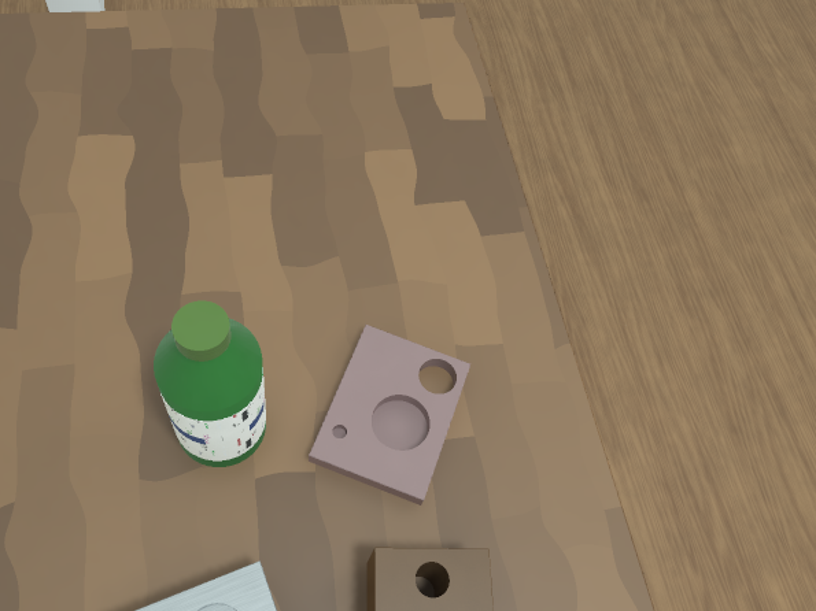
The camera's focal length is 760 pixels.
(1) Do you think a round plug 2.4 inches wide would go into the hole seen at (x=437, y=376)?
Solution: no
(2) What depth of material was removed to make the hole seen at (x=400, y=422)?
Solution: 0.4 inches
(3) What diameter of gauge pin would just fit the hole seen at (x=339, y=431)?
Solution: 0.4 inches
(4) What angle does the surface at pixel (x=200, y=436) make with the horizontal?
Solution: 90 deg
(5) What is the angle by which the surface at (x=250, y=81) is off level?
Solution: 0 deg
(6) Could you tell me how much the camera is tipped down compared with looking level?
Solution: 60 deg
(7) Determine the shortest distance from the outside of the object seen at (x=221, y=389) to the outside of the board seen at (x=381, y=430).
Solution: 1.4 inches
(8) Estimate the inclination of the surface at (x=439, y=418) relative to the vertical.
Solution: 90 deg
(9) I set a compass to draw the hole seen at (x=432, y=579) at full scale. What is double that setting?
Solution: 0.8 inches
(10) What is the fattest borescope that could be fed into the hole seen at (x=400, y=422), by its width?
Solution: 1.7 inches
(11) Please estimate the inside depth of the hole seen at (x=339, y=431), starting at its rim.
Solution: 0.3 inches
